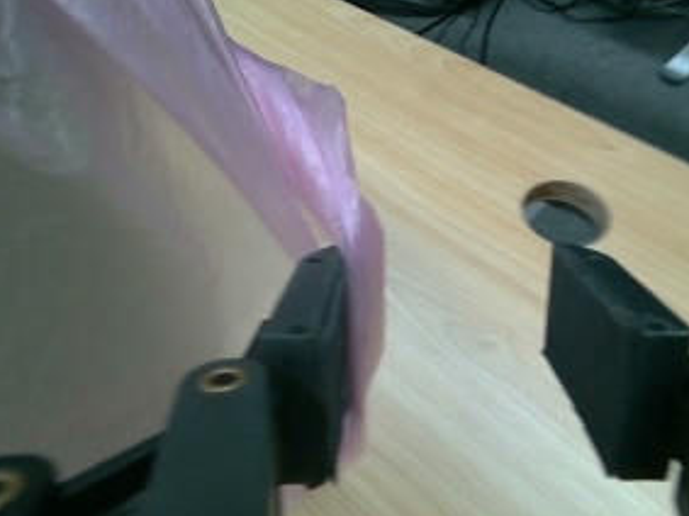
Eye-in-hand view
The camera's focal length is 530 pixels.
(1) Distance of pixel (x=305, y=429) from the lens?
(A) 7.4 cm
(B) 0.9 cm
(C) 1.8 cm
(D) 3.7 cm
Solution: (A) 7.4 cm
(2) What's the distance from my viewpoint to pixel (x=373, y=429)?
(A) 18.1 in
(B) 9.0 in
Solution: (B) 9.0 in
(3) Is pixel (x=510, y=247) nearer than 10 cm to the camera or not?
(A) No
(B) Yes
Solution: (A) No
